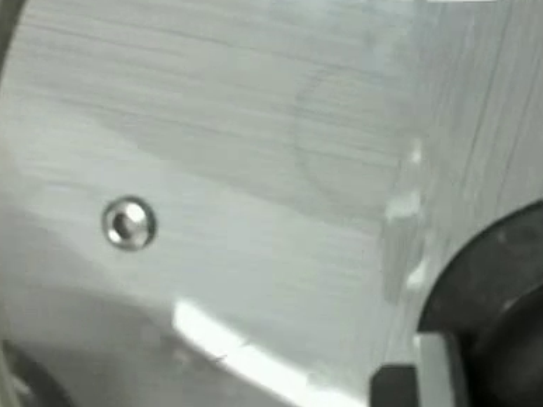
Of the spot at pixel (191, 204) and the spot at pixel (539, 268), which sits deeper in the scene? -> the spot at pixel (191, 204)
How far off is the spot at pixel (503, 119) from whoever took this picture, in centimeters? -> 33.2 cm
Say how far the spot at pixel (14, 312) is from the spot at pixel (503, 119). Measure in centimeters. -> 18.4 cm
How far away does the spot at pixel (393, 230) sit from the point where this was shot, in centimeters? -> 35.1 cm
